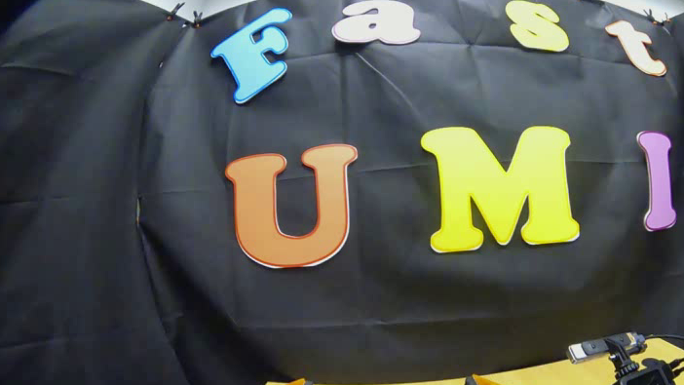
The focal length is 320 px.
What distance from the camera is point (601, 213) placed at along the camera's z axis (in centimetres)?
50.0

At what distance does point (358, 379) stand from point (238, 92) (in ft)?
2.73

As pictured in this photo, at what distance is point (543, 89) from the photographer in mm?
579

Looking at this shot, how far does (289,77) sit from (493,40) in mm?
503

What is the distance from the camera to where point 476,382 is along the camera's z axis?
0.345 ft

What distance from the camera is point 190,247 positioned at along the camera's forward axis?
0.66 meters

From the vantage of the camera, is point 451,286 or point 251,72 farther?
point 251,72

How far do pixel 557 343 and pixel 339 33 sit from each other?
99.5 centimetres

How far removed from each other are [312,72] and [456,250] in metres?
0.56

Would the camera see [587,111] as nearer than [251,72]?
Yes

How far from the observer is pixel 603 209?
0.50 m

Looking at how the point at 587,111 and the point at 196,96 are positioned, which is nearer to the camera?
the point at 587,111

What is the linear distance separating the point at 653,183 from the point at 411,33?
2.406 feet

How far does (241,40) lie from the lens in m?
0.73

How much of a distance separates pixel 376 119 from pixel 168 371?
832 mm

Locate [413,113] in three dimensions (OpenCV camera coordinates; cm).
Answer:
(14.3, -19.5, 62.7)

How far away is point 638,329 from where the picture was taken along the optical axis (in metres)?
0.44

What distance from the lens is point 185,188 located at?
685mm

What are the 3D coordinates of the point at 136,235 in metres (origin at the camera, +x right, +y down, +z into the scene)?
(-0.519, 0.086, 0.646)

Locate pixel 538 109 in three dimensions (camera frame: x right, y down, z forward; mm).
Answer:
(418, -235, 570)

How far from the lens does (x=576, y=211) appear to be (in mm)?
515
